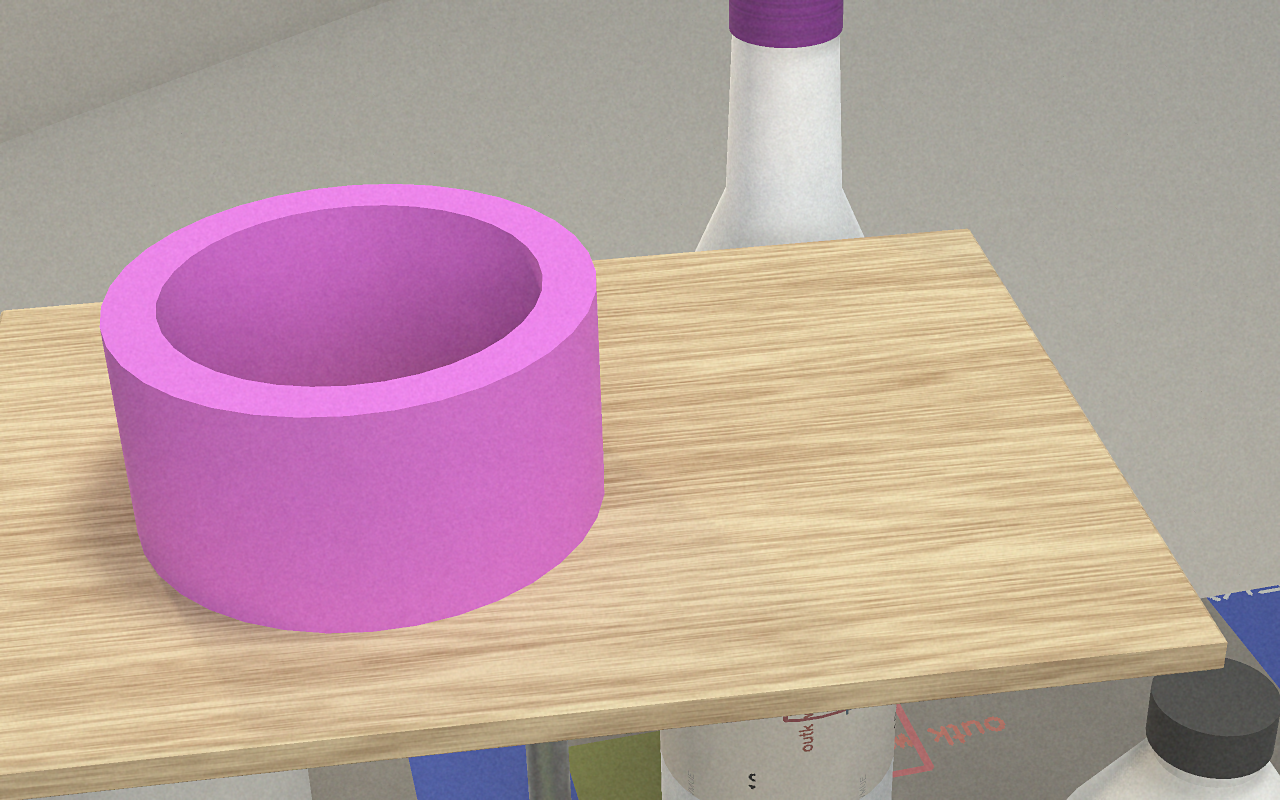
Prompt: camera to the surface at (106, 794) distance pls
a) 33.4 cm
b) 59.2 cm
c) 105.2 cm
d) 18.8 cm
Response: b

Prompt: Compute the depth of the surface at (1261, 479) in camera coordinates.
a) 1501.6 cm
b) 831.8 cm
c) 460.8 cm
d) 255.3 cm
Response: d

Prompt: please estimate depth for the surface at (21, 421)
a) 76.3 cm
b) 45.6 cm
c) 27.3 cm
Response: b

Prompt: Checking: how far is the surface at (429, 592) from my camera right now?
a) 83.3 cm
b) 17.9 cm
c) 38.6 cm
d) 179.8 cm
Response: c

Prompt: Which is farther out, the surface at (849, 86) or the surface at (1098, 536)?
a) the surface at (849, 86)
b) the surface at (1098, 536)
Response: a

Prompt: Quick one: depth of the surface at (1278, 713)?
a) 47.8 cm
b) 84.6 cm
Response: a

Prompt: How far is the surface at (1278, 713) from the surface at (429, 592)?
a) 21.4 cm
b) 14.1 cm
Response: a

